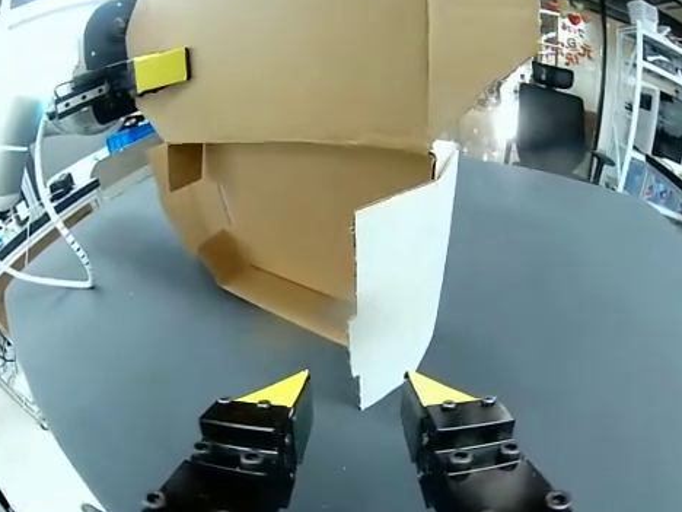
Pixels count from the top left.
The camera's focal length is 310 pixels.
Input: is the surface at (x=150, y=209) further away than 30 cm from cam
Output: Yes
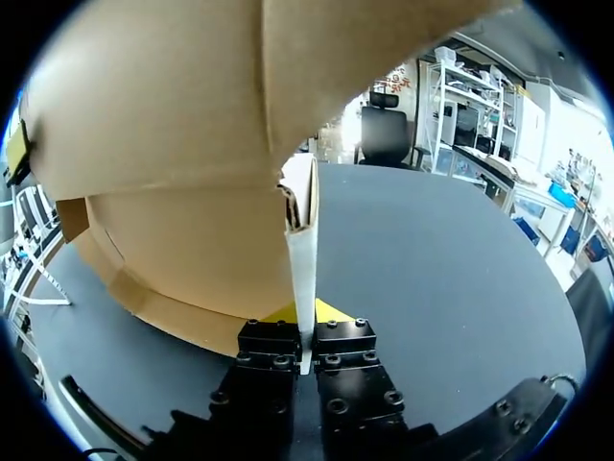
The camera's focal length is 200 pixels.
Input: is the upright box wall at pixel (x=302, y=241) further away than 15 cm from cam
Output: No
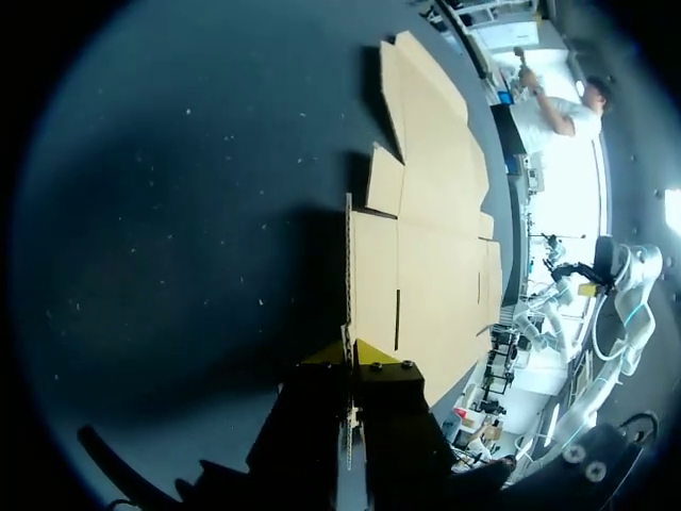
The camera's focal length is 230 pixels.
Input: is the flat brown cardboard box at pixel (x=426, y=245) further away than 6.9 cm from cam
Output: Yes
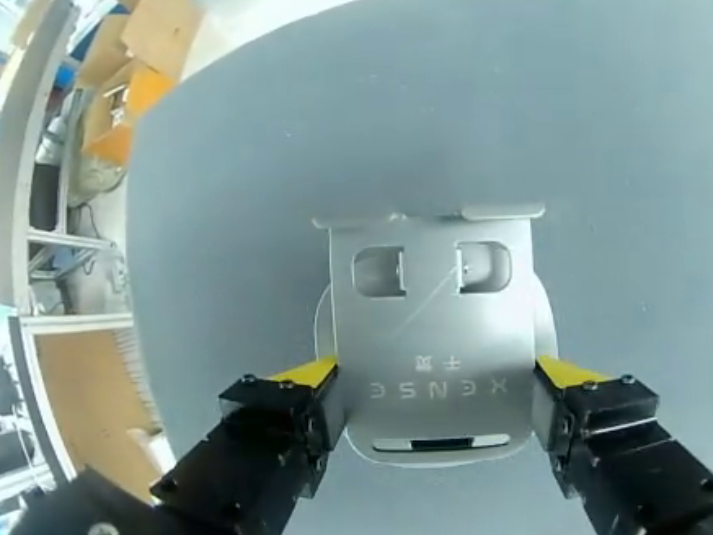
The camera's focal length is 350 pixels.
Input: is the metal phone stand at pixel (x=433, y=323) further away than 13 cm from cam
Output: No
